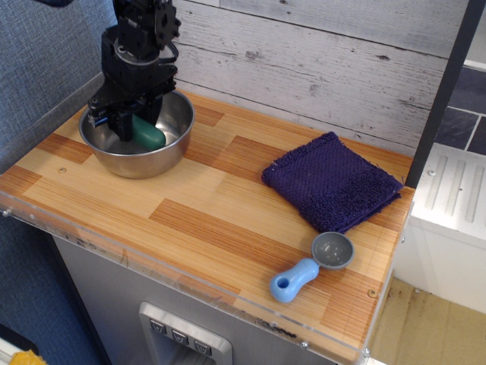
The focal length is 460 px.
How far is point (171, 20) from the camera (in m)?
0.395
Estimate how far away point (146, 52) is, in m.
0.402
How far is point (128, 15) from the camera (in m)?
0.384
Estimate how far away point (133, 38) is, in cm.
39.4
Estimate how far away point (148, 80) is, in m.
0.442
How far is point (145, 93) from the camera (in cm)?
44.8
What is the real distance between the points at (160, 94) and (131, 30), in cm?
9.2
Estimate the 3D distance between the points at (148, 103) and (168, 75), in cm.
3.7
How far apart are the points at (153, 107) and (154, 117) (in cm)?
1.6
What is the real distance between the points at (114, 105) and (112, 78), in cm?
2.6
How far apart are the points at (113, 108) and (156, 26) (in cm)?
10.2
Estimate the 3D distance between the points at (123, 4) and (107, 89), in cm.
8.2
